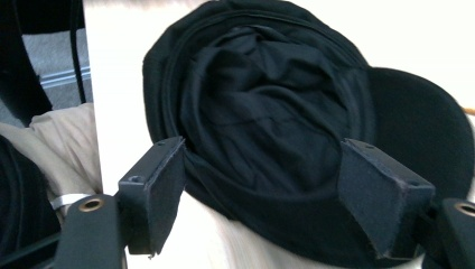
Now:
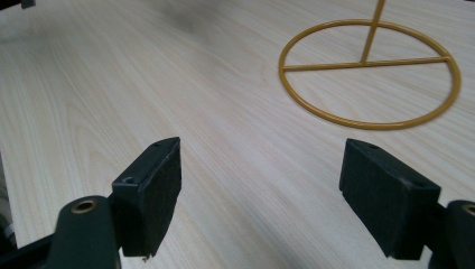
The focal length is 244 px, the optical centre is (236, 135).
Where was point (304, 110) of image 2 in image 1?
hidden
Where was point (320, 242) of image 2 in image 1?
out of view
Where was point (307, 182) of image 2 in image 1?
out of view
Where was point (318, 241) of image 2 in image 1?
out of view
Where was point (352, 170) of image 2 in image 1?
on the gripper
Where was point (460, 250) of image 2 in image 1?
on the gripper
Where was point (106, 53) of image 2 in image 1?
hidden
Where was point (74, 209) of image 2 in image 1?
on the gripper
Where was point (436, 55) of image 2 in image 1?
out of view
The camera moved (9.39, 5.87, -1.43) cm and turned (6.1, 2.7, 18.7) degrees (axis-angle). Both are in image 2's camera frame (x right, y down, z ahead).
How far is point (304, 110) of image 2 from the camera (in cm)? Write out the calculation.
Same point in image 1: hidden, so can't triangulate
Depth by eye ≈ 21.3 cm
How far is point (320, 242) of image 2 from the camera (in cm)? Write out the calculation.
Same point in image 1: out of view, so can't triangulate
Depth by eye ≈ 14.9 cm
